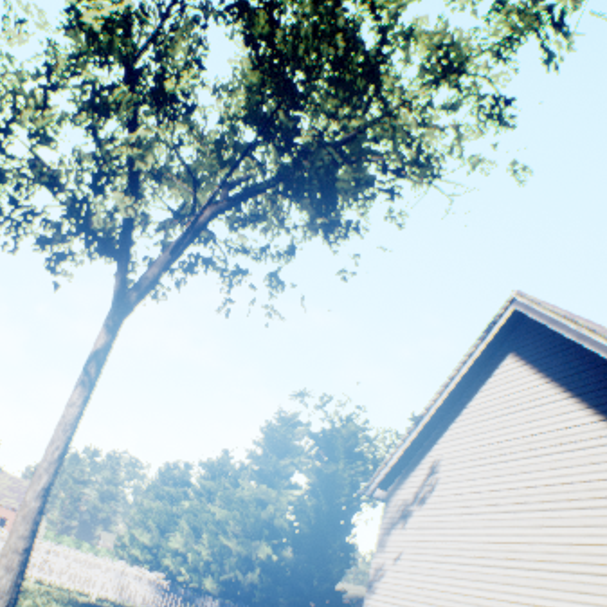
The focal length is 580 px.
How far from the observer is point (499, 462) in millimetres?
13385

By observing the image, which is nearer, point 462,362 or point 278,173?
point 462,362

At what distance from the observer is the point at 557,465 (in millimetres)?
11877

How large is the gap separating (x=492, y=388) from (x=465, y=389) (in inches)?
40.0

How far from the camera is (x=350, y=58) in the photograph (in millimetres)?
16462

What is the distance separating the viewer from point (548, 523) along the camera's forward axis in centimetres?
1137

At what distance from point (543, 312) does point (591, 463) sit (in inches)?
138

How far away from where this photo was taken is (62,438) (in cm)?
1370

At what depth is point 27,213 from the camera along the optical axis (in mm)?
14681

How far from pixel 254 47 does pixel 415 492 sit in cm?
1226

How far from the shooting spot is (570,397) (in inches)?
491

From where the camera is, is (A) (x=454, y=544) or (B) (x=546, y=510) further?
(A) (x=454, y=544)

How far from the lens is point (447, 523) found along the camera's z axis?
14.0 m

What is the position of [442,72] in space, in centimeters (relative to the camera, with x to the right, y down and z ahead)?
(315, -533, 1604)

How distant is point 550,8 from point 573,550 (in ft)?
43.9

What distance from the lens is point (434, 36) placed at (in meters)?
15.9

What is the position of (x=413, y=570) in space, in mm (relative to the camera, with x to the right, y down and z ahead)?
(2779, 6845, 14320)

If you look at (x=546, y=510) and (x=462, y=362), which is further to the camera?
(x=462, y=362)

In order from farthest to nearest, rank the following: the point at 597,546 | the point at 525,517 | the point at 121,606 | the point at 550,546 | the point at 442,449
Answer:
the point at 121,606 > the point at 442,449 > the point at 525,517 > the point at 550,546 > the point at 597,546

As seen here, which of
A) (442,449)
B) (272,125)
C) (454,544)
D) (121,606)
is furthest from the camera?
(121,606)

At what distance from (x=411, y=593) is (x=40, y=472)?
388 inches

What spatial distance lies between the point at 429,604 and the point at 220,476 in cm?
3300

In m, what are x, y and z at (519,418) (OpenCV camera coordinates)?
(4.69, 2.70, 13.48)
